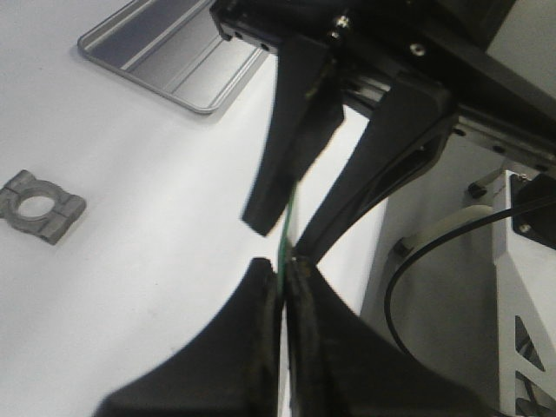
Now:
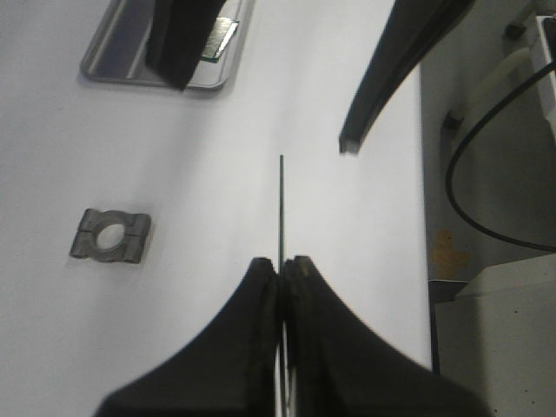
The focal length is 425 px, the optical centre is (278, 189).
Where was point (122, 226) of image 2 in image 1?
[52, 201]
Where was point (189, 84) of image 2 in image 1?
[179, 98]
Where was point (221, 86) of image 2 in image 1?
[209, 113]
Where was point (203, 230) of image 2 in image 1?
[136, 236]
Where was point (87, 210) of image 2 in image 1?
[22, 171]
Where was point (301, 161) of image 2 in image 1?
hidden
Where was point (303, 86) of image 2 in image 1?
hidden
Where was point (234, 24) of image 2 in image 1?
[240, 68]
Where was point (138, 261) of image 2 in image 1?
[54, 242]
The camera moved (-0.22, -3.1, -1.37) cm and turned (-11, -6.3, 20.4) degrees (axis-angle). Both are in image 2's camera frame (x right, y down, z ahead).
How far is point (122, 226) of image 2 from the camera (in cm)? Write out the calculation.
Same point in image 1: (52, 201)
Lens distortion: small
With the camera's turn undone = (52, 201) rotated by (11, 6.3, -20.4) degrees = (112, 188)
Disparity in y = 188 - 226 = -38 px
Pixels from centre = 188 - 189 = -1 px
Depth = (focal length * move down - pixels from centre * move ahead) / disparity = (425 * (-3.1) - (-1) * (-1.37)) / (-38) = (-1317.5 - 1.37) / (-38) = -1318.87 / (-38) = 34.7 cm
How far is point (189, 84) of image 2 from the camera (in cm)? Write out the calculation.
Same point in image 1: (179, 98)
Lens distortion: small
With the camera's turn undone = (179, 98) rotated by (11, 6.3, -20.4) degrees = (182, 47)
Disparity in y = 47 - 84 = -37 px
Pixels from centre = 47 - 189 = -142 px
Depth = (focal length * move down - pixels from centre * move ahead) / disparity = (425 * (-3.1) - (-142) * (-1.37)) / (-37) = (-1317.5 - 194.54) / (-37) = -1512.04 / (-37) = 40.9 cm
